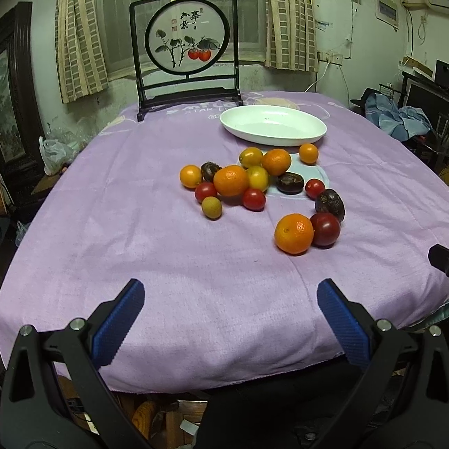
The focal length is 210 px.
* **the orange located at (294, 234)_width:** 4.2 centimeters
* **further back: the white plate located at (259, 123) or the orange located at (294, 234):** The white plate
